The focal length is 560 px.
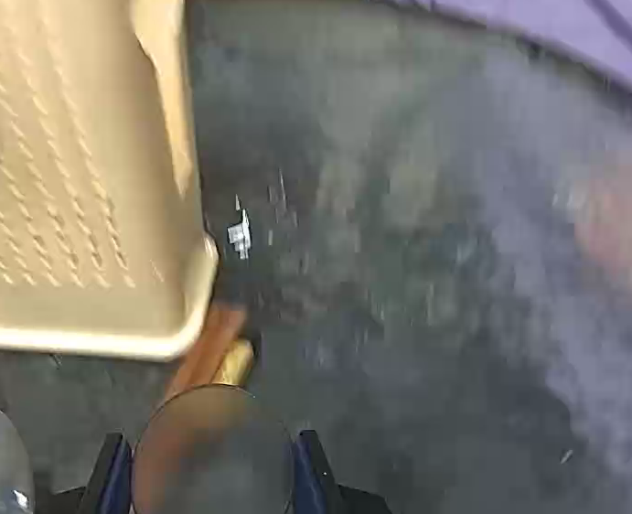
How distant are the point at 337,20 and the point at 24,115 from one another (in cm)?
38.1

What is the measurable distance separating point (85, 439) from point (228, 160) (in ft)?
0.547

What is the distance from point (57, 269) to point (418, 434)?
13.0cm

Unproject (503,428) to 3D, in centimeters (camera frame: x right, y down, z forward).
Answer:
(6.4, 5.5, 17.4)

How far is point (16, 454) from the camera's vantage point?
0.482 feet

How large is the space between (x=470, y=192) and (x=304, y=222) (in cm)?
8.6

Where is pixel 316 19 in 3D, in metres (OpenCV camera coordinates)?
(0.007, -0.207, 0.463)

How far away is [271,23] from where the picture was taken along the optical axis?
1.502 feet

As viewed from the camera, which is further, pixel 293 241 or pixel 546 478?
pixel 293 241

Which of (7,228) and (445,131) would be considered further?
(445,131)

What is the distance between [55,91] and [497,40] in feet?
1.331

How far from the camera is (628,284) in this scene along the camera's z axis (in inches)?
8.83

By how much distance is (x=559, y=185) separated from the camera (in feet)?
0.913

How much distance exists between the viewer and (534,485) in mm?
158

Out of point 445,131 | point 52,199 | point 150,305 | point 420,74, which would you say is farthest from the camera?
point 420,74

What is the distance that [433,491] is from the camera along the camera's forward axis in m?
0.157

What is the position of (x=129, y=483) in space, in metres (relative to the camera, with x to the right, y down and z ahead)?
(-0.037, 0.046, 0.102)

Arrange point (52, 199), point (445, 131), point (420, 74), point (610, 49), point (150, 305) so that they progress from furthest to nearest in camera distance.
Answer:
point (610, 49) → point (420, 74) → point (445, 131) → point (150, 305) → point (52, 199)

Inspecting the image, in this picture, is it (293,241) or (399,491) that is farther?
(293,241)

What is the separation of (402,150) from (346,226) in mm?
73

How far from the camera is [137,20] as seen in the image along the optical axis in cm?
12.1

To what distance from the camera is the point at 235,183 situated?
0.272 metres

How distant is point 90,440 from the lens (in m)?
0.165
